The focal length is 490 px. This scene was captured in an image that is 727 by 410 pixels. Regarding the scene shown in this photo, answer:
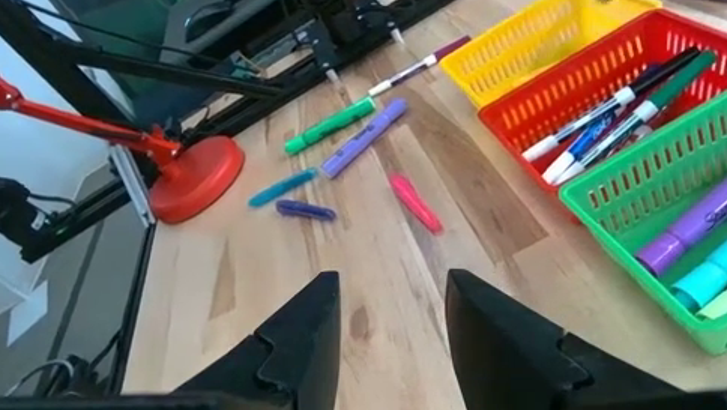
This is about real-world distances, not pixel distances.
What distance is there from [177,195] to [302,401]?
0.61m

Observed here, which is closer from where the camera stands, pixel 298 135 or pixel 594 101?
pixel 594 101

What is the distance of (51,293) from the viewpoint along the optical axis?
8.998ft

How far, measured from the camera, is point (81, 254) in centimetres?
289.7

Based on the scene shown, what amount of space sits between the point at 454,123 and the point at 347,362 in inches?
10.22

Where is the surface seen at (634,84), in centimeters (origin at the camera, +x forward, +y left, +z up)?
(35.0, -19.4, 8.6)

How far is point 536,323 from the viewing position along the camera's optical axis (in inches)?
3.09

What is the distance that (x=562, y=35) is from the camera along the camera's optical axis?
0.47 m

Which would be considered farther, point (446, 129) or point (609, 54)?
point (446, 129)

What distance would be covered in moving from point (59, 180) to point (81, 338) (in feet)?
4.41

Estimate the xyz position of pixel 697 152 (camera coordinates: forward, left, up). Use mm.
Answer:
(294, -200, 32)

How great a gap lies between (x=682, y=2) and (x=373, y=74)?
346mm

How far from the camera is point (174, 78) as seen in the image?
676mm

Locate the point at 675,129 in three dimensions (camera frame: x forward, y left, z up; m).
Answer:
(0.284, -0.180, 0.043)

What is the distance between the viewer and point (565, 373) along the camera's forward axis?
63 mm

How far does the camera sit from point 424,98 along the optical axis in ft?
1.80

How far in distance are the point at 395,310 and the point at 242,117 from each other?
18.43 inches

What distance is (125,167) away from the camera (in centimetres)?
68.2

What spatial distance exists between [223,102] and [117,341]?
1.481 ft

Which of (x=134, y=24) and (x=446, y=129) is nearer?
(x=446, y=129)

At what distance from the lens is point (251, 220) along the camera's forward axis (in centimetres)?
55.1

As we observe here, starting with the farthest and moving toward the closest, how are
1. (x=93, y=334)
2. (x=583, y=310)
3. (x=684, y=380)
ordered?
1. (x=93, y=334)
2. (x=583, y=310)
3. (x=684, y=380)

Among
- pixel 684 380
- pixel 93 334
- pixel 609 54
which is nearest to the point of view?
pixel 684 380
